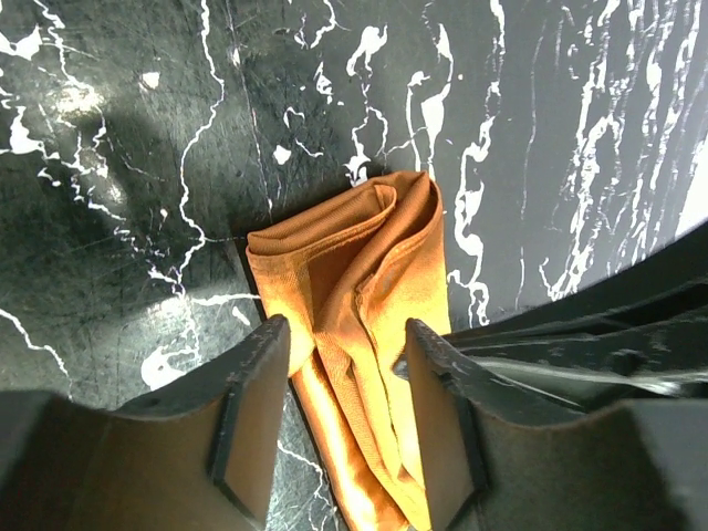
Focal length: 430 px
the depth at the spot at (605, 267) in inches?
16.2

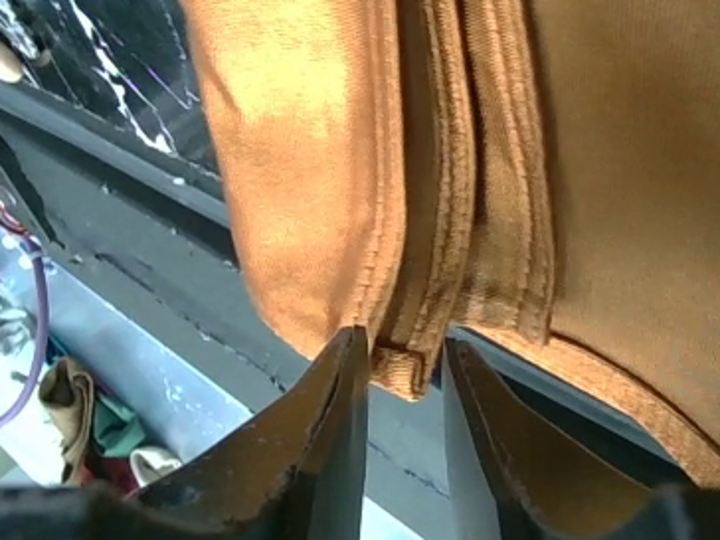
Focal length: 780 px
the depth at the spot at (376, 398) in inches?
10.0

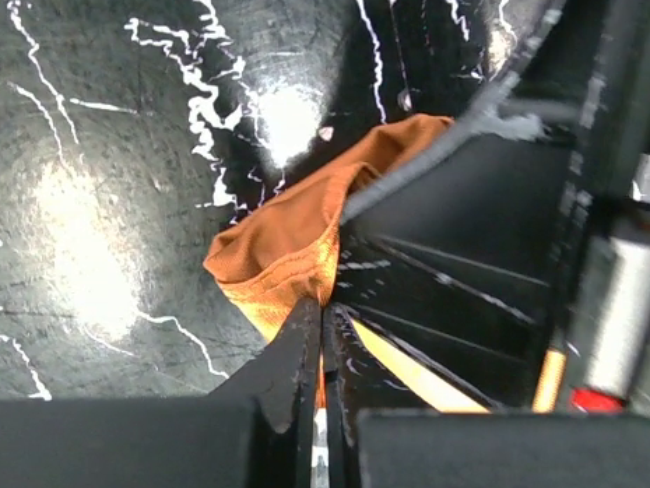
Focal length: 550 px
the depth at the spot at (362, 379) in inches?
3.6

